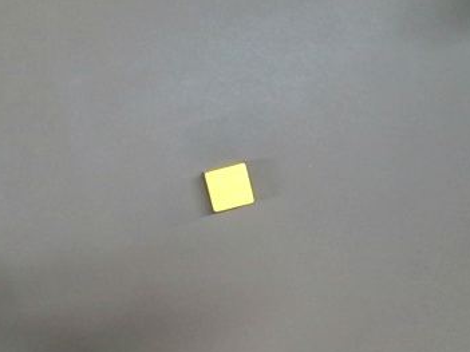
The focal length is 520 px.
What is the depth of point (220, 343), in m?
0.69
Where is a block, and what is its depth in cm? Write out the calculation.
Pixel: (229, 185)
Edges: (206, 194), (251, 182)
Size in pixels = sqrt((251 - 206)^2 + (194 - 182)^2) = 47 px
Physical size ≈ 5.7 cm
Distance from the camera = focal length * physical size / size in pixels = 520 * 5.7 / 47 = 63.1 cm
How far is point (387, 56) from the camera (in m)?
0.65
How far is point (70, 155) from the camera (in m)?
0.66
